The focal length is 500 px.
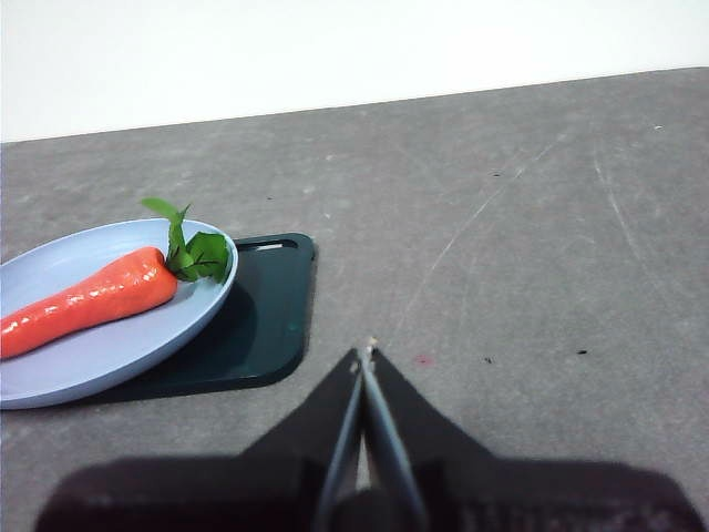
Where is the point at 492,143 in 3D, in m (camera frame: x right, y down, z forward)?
(0.140, -0.131, 0.543)

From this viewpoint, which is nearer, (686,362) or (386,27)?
(686,362)

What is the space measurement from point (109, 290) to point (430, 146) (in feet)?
1.20

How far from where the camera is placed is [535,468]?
0.06 meters

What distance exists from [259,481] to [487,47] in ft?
2.39

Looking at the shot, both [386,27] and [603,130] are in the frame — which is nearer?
[603,130]

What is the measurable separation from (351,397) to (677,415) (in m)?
0.21

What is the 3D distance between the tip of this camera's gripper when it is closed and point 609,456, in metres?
0.16

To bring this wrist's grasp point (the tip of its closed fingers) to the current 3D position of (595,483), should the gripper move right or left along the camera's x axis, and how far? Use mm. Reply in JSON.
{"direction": "right", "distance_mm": 24}

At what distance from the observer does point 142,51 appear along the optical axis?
689 mm

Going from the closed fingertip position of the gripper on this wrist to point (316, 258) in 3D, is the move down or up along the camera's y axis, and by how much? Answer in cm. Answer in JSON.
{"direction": "up", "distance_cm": 3.4}

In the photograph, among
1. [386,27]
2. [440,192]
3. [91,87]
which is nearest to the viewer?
[440,192]

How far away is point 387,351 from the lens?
0.978 ft

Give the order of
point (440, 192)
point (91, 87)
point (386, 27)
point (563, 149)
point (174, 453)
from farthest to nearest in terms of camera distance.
1. point (91, 87)
2. point (386, 27)
3. point (563, 149)
4. point (440, 192)
5. point (174, 453)

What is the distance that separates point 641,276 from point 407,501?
1.002 ft

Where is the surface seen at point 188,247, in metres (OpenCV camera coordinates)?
(-0.121, -0.012, 0.346)

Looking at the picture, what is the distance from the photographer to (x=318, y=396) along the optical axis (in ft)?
0.33

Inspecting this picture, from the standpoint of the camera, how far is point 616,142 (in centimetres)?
50.7

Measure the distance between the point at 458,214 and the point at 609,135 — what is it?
0.22 meters

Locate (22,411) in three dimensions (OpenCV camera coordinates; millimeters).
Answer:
(-199, 86, 292)

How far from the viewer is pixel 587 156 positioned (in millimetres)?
487

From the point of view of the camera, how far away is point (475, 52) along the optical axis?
687 millimetres

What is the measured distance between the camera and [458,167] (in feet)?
1.64

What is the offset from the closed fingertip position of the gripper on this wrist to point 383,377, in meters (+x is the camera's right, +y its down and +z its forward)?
(0.004, -0.005, -0.014)

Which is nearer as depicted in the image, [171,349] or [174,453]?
[174,453]

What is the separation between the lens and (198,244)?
13.65 inches

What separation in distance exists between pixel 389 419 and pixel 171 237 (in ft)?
0.96
